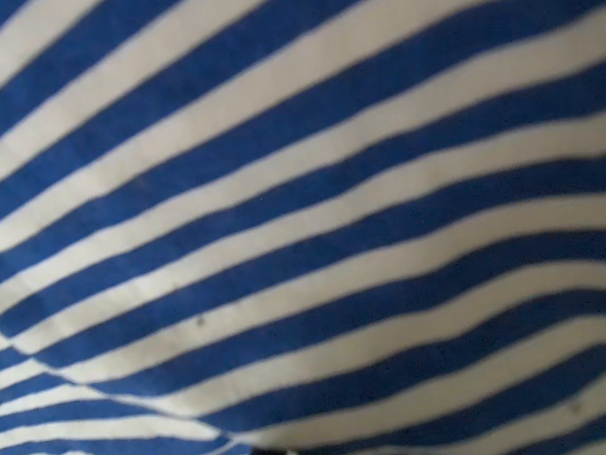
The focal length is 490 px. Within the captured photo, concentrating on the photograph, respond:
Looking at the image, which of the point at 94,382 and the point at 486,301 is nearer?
the point at 486,301

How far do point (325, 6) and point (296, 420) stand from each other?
0.067m

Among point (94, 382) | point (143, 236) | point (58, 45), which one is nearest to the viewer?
point (58, 45)

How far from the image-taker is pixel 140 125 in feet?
0.212

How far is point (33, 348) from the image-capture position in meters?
0.103

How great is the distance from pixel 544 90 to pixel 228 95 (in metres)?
0.036

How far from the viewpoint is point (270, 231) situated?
0.240ft

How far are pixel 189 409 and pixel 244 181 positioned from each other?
51mm

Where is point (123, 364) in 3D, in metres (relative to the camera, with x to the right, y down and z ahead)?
(-0.035, 0.024, 0.097)

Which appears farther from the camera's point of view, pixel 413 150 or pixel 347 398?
pixel 347 398

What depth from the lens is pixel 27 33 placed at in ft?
0.188

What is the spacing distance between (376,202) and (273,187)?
0.014 metres

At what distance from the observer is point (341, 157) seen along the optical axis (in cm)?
6.4

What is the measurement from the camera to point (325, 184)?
0.067 meters

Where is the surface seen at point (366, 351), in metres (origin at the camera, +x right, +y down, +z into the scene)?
(0.010, 0.018, 0.080)

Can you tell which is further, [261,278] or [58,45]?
[261,278]

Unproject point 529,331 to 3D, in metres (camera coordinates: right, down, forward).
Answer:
(0.032, 0.013, 0.073)

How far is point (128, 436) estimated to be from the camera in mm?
117

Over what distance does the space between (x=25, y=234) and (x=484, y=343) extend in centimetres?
7.5

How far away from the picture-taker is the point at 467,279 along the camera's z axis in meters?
0.071

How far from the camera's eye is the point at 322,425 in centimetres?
9.0

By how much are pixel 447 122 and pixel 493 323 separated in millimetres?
30

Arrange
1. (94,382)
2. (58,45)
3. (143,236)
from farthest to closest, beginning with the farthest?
1. (94,382)
2. (143,236)
3. (58,45)
